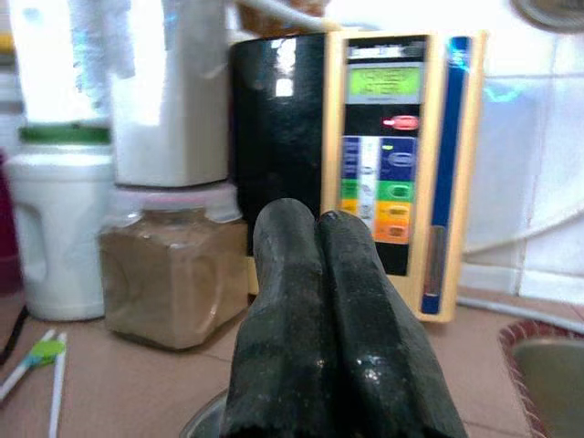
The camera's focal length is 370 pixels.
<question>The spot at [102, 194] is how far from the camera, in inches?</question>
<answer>roughly 14.3 inches</answer>
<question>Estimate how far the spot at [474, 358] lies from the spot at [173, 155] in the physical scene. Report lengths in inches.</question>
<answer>roughly 13.3 inches</answer>
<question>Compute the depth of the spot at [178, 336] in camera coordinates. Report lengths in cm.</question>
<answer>roughly 32.5 centimetres</answer>
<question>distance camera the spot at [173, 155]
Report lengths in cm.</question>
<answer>roughly 32.7 centimetres</answer>
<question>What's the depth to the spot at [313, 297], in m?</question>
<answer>roughly 0.064 metres</answer>
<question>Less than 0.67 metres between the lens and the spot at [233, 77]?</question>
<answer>yep</answer>
